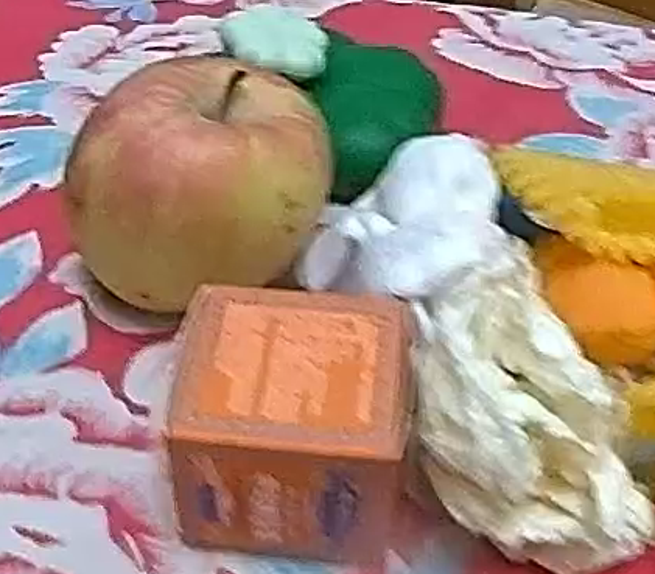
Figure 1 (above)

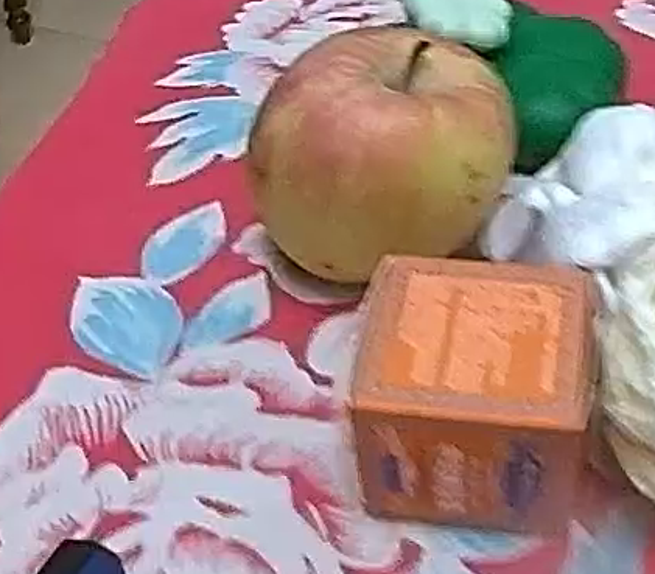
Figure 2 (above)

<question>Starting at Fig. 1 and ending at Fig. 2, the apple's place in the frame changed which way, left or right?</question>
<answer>right</answer>
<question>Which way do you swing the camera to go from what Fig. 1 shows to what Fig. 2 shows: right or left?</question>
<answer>left</answer>
